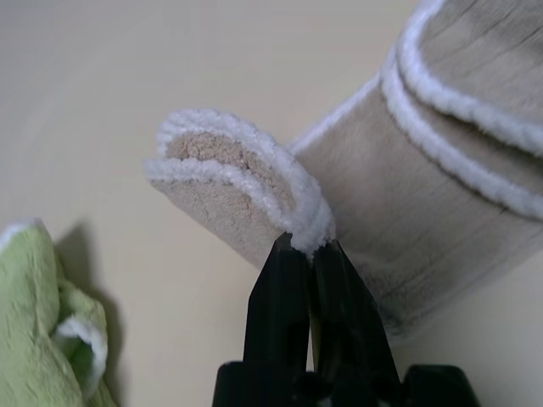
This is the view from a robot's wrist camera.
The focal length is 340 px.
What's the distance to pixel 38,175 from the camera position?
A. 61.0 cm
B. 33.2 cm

B

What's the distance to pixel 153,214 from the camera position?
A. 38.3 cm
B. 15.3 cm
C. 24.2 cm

C

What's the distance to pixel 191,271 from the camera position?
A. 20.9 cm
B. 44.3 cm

A

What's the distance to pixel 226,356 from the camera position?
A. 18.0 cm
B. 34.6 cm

A

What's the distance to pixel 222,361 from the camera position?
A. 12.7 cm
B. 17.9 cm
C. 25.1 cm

B

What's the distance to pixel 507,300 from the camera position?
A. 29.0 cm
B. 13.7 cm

B

